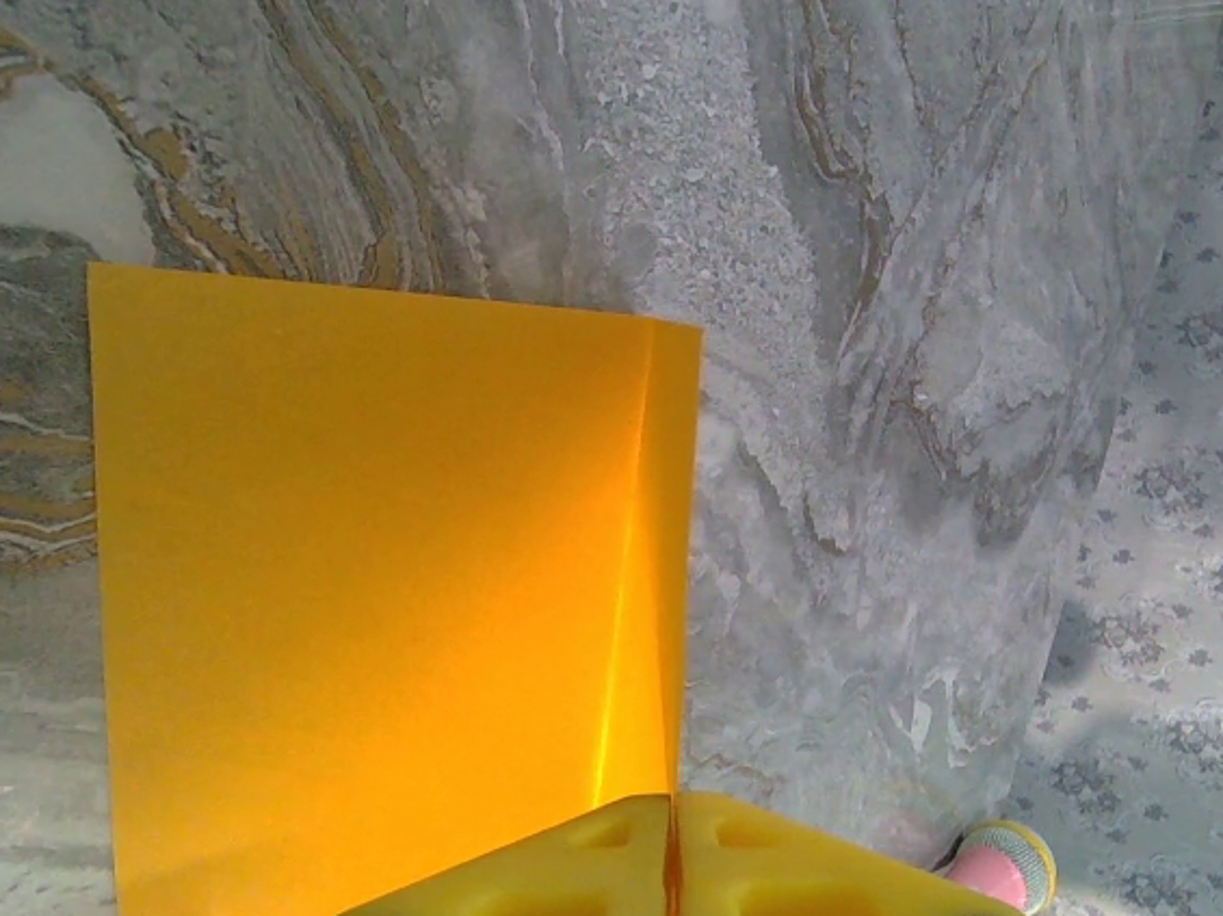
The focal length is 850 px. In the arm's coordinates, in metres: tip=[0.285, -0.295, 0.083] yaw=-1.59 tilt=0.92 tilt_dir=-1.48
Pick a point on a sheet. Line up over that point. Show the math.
Sheet: pixel (386, 646)
Where the gripper would land: (355, 669)
Offset right in the picture ~ 0.006 m
Offset up in the picture ~ 0.002 m
Picture right, in the arm's axes = (cos(yaw), sin(yaw)) = (cos(-1.59), sin(-1.59)) = (-0.019, -1.000)
Picture up, in the arm's axes = (-sin(yaw), cos(yaw)) = (1.000, -0.019)
Move = offset right * picture right + offset up * picture up = 0.006 * (-0.019, -1.000) + 0.002 * (1.000, -0.019) = (0.002, -0.006) m
Target = tip + move = (0.285, -0.295) + (0.002, -0.006) = (0.287, -0.301) m
Distance to move = sqrt(0.002**2 + (-0.006)**2) = 0.006 m
Lined up already (within 0.02 m)? 0.006 < 0.02, so yes
